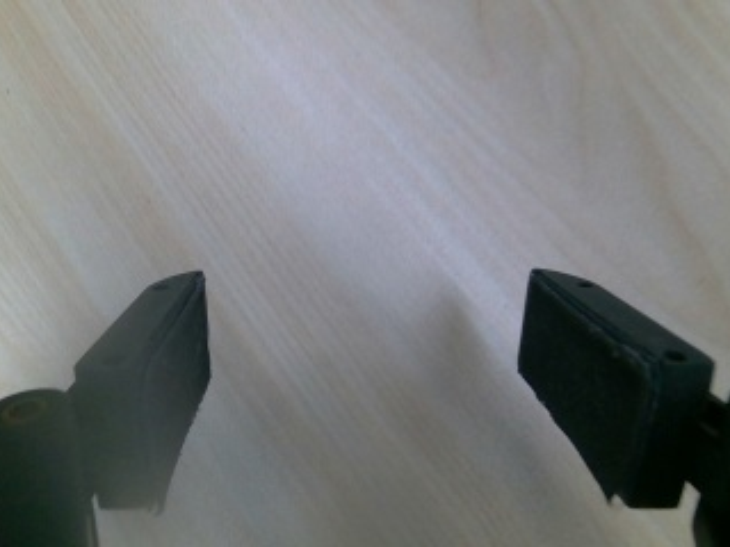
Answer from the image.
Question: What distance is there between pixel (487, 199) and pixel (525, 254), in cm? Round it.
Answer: 2 cm

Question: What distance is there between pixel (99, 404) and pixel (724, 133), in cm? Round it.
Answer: 16 cm

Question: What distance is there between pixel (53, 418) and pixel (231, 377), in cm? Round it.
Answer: 7 cm

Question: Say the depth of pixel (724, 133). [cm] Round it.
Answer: 14 cm

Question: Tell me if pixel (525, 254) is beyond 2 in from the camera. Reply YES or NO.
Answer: YES

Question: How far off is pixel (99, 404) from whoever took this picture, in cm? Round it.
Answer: 6 cm

